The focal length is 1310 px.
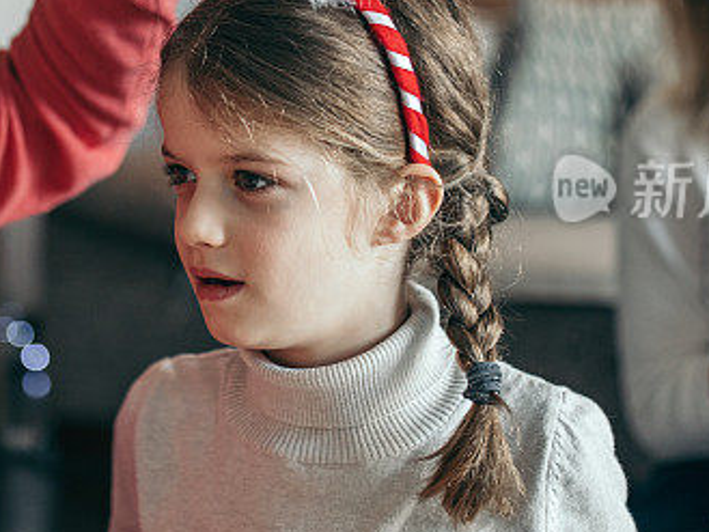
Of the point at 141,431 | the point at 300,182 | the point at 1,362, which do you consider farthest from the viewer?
the point at 1,362

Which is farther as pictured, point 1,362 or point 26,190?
point 1,362

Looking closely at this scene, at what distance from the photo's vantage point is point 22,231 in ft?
9.78

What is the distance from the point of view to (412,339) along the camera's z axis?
0.85 m

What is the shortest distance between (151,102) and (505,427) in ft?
1.26

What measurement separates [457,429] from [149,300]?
5.26ft

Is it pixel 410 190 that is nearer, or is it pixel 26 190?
pixel 410 190

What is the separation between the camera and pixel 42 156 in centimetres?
105

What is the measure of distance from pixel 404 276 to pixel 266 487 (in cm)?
17

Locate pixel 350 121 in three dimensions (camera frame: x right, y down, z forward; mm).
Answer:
(-3, -87, 787)

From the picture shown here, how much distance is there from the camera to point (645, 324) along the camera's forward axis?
0.97 meters

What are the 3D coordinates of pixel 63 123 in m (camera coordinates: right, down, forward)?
(-0.23, -0.11, 1.03)

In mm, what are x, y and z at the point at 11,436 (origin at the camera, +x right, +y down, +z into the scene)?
(-746, 374, 2809)

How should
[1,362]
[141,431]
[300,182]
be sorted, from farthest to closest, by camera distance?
1. [1,362]
2. [141,431]
3. [300,182]

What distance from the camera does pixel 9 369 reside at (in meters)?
2.88

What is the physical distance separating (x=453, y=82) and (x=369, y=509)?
0.27 m

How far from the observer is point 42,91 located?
102 centimetres

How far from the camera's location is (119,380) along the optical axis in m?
2.44

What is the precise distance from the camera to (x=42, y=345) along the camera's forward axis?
2910 millimetres

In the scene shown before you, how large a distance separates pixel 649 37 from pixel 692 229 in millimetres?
140

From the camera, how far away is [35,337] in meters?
2.95

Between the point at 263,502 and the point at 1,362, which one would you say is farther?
the point at 1,362

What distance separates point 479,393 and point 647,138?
27 cm
